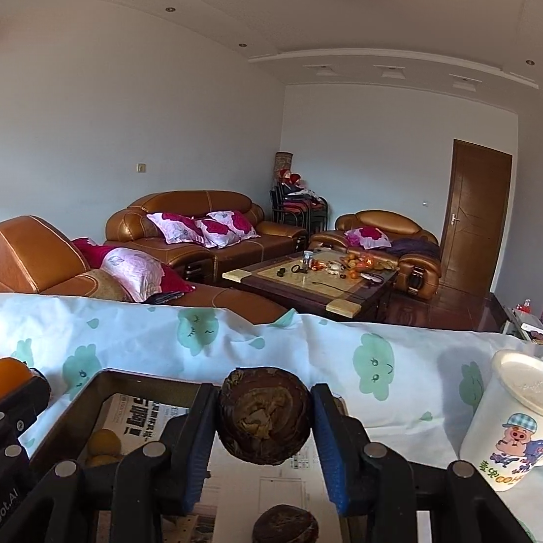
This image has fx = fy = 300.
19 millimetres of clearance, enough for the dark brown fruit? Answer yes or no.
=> no
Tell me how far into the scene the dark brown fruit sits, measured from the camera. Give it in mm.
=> 101 millimetres
